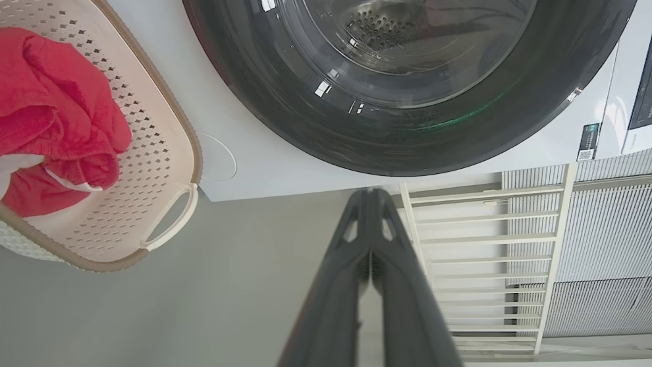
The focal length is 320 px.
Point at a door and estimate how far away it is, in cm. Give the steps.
Pixel: (579, 81)
Edge pixels: (202, 46), (614, 46)
Apparent size = 614 - 202 = 412 px
Real size ≈ 43.5 cm
Depth = focal length × real size / apparent size = 320 × 43.5 / 412 = 33.8 cm
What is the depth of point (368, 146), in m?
0.436
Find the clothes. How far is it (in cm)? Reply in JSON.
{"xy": [19, 93], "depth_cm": 26.0}
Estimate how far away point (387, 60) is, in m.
0.432
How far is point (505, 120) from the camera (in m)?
0.386
